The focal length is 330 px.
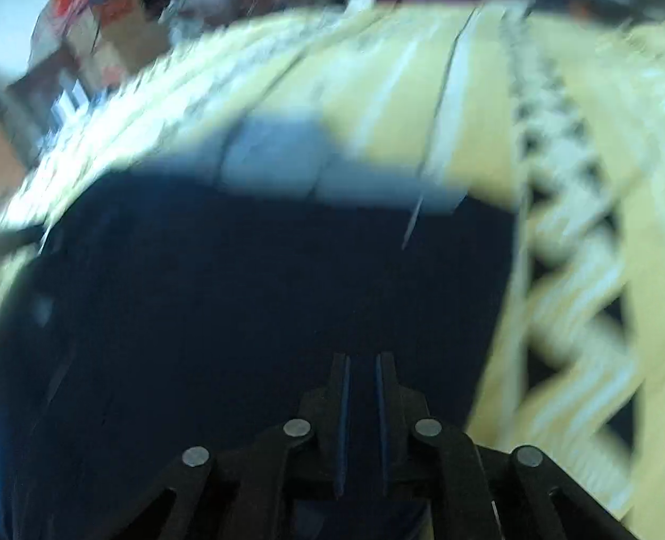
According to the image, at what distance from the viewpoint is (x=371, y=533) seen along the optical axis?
0.102m

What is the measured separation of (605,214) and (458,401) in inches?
7.03

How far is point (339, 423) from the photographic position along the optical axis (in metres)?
0.081

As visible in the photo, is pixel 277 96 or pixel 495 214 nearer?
pixel 495 214

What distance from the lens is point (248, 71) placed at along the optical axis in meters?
0.498

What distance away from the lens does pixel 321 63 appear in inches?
17.41

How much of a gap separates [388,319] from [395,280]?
25 mm

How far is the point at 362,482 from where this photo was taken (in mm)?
117

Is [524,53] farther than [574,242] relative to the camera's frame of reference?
Yes

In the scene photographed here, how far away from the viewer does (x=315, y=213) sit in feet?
0.731

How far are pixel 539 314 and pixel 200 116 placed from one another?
0.465m

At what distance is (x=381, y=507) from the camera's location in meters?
0.109

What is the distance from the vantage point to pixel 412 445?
0.237 feet

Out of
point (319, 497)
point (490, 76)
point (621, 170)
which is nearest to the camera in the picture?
point (319, 497)

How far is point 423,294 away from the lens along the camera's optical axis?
171 millimetres

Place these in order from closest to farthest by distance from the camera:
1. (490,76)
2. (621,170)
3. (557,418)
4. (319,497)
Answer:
(319,497)
(557,418)
(621,170)
(490,76)

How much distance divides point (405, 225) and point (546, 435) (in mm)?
147

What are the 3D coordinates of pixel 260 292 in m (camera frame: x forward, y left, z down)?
(0.192, 0.043, 0.013)

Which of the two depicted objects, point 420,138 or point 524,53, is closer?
point 420,138

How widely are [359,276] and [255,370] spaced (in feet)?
0.257

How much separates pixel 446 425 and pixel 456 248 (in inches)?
5.09

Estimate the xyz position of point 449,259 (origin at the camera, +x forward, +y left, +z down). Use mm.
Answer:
(181, -67, -6)

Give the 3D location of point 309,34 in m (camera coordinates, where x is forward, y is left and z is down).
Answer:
(0.626, 0.067, -0.560)
